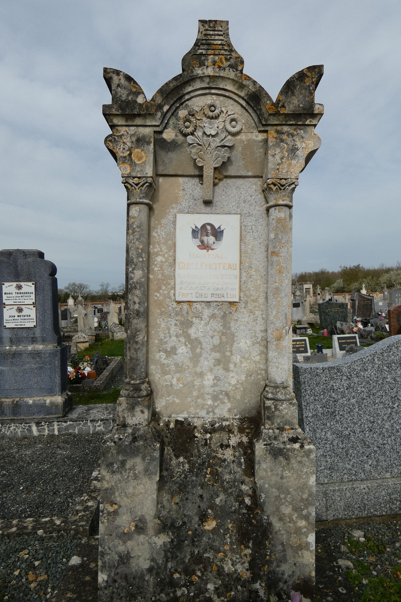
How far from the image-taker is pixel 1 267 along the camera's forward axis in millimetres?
5855

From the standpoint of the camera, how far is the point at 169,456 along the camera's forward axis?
242 centimetres

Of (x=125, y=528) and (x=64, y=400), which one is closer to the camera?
(x=125, y=528)

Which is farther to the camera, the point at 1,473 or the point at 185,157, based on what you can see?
the point at 1,473

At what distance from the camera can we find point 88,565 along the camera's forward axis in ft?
8.29

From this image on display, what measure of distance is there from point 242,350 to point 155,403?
2.72 feet

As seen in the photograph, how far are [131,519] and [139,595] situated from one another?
51cm

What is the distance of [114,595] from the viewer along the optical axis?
2.20 meters

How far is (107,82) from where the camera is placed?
2379 mm

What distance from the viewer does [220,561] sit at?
226 centimetres

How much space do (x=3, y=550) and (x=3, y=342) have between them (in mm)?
3605

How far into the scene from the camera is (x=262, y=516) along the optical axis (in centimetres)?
228

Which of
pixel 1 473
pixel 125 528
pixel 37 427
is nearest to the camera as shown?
pixel 125 528

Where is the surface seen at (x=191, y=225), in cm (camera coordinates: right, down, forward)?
(-7, -61, 254)

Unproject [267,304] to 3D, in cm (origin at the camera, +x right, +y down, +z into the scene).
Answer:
(53, 3, 248)

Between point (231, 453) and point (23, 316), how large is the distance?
192 inches

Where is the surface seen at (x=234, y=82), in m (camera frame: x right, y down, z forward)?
(0.26, -1.66, 2.38)

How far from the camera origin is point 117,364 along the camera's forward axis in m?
10.1

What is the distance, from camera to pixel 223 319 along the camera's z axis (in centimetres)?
253

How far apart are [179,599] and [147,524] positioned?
542 millimetres

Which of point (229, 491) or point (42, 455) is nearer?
point (229, 491)

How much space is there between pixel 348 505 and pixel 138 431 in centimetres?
244

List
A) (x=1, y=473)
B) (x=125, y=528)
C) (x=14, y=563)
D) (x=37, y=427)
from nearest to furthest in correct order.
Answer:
(x=125, y=528)
(x=14, y=563)
(x=1, y=473)
(x=37, y=427)
